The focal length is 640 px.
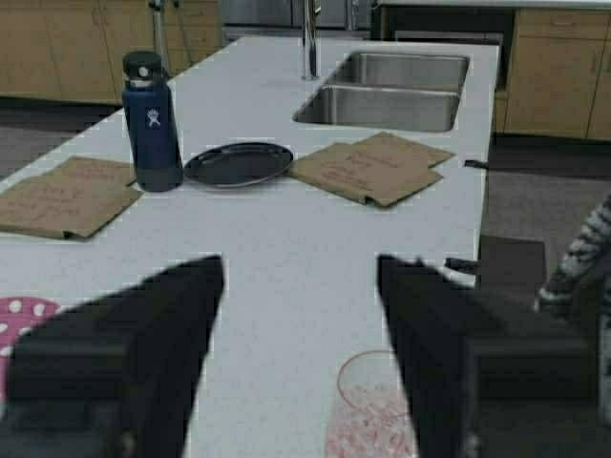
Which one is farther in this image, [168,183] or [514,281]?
[514,281]

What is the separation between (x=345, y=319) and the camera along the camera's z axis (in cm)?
82.1

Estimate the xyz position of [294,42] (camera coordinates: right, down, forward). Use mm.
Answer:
(-44, -665, 2056)

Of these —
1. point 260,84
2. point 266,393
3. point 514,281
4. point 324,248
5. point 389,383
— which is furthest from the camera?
point 514,281

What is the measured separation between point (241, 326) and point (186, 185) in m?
0.44

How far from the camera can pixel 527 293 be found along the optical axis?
7.243 feet

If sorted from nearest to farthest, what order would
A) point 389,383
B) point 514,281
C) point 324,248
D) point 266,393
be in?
1. point 389,383
2. point 266,393
3. point 324,248
4. point 514,281

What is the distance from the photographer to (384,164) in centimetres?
120.4

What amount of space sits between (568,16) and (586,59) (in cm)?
21.8

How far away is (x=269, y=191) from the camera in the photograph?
1.14 meters

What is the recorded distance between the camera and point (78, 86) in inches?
140.32

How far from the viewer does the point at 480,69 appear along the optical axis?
175.5 centimetres

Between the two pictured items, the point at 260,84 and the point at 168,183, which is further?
the point at 260,84

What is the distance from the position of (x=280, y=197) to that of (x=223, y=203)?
0.327ft

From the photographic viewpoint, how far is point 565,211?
106.62 inches

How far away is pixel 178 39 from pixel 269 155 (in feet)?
7.73

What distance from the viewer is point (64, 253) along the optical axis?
3.226 ft

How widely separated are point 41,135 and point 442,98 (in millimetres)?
2624

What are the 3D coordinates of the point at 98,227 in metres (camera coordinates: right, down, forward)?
(-0.340, -0.032, 1.028)

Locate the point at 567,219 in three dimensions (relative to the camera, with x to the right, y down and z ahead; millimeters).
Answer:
(1084, -115, 2654)

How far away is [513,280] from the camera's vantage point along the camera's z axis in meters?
2.30

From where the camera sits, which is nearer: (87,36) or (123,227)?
(123,227)

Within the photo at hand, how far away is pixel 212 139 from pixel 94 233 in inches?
16.34
